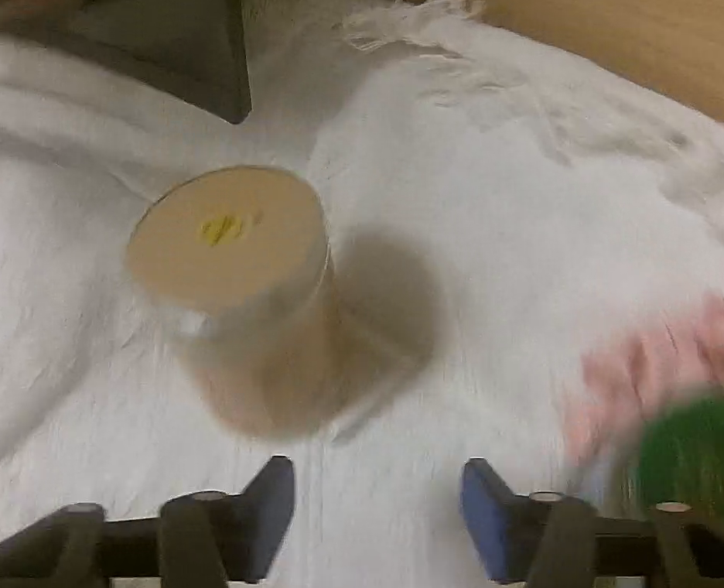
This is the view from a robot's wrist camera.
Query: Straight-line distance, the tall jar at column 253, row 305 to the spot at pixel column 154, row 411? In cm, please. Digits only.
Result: 12.2
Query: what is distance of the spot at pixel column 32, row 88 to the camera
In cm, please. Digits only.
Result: 40.2
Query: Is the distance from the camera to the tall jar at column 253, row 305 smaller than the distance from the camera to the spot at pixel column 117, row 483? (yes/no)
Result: yes
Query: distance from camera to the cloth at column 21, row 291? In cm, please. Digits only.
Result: 28.3
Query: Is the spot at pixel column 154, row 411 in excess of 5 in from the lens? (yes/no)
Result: yes
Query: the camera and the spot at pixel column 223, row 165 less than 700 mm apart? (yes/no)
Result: yes
